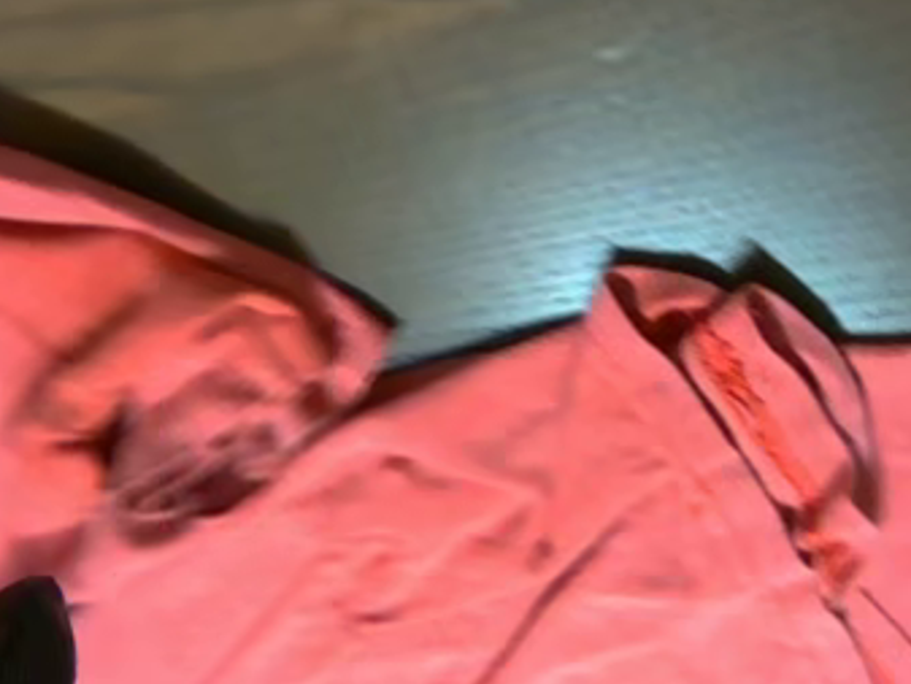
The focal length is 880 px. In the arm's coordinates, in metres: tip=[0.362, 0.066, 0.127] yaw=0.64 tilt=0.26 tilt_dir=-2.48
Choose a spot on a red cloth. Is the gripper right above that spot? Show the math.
Red cloth: pixel (550, 593)
Where the gripper would land: (649, 235)
Error right in the picture ~ -0.022 m
Error up in the picture ~ -0.116 m
Picture right, in the arm's axes = (cos(yaw), sin(yaw)) = (cos(0.64), sin(0.64)) = (0.802, 0.597)
Picture up, in the arm's axes = (-sin(yaw), cos(yaw)) = (-0.597, 0.802)
Move = error right * picture right + error up * picture up = -0.022 * (0.802, 0.597) + (-0.116) * (-0.597, 0.802) = (0.052, -0.106) m
New position = tip + move = (0.362, 0.066) + (0.052, -0.106) = (0.414, -0.040) m
Length of the move = sqrt(0.052**2 + (-0.106)**2) = 0.118 m
Lined up (within 0.02 m)? 0.118 >= 0.02, so no
